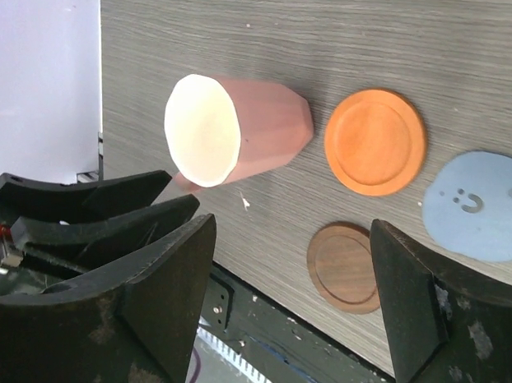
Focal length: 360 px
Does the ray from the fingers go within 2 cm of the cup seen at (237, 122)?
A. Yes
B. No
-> B.
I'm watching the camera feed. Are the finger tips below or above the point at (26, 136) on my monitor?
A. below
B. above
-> A.
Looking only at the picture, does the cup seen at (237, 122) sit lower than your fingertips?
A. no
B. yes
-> A.
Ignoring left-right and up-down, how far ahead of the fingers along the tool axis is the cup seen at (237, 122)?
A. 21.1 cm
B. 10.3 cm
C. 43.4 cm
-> B.
